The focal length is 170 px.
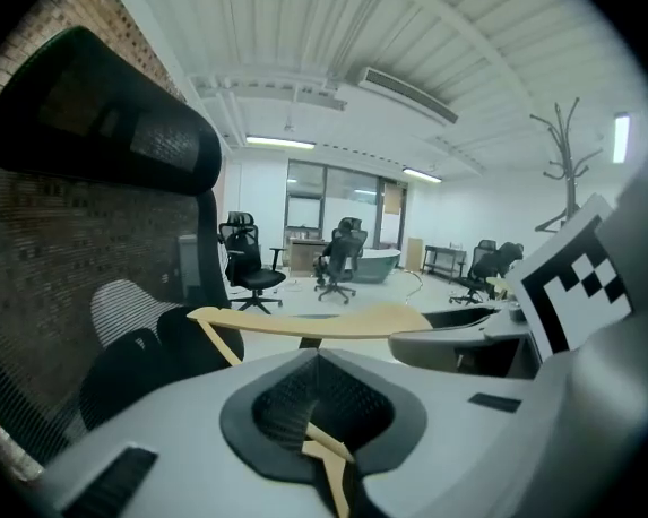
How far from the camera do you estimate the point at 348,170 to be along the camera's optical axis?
6666 millimetres

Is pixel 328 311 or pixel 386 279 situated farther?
pixel 386 279

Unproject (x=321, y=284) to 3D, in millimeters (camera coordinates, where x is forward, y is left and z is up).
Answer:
(4137, 53, -618)

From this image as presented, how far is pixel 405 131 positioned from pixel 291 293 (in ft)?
15.31

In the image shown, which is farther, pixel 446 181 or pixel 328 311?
pixel 446 181

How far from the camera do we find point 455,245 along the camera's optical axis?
6.11m

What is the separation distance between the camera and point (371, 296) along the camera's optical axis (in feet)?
13.40

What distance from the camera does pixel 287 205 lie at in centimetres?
613.7

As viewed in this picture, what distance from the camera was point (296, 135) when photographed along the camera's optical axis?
4761 millimetres

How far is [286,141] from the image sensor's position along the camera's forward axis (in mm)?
4013

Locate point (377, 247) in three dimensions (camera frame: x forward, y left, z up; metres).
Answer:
(7.668, -2.429, 0.544)

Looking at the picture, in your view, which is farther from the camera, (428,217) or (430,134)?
(428,217)

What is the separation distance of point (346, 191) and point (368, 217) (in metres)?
1.48

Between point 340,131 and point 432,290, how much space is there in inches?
221.09

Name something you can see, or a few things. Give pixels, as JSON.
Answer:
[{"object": "branching coat stand", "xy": [570, 170]}]

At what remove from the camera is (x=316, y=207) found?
651.5cm

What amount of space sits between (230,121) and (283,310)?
14.496ft

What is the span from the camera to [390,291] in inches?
181.16
